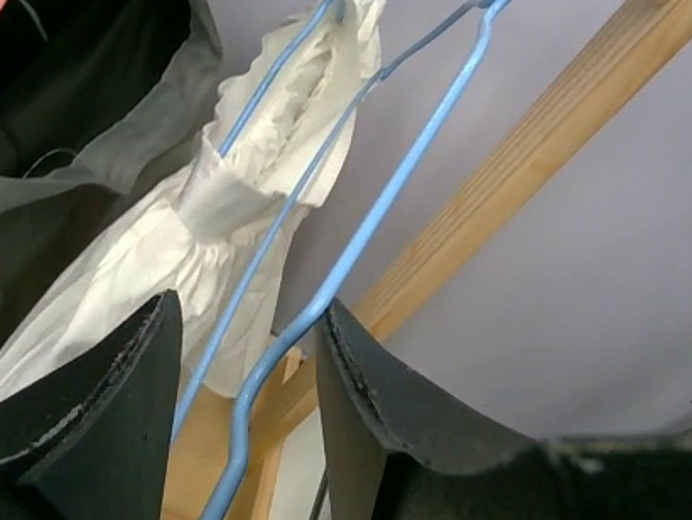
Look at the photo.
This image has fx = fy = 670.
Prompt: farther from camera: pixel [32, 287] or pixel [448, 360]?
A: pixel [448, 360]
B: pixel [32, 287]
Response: A

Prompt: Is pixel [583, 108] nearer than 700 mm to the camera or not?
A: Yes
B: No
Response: A

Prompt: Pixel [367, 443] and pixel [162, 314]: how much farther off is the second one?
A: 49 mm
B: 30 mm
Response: A

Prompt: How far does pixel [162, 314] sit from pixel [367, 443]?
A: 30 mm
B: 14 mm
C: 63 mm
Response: C

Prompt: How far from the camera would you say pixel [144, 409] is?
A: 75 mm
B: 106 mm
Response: B

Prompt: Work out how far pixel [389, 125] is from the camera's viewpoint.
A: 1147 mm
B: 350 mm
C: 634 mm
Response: C

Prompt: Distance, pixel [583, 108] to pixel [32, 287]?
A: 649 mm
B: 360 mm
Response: B

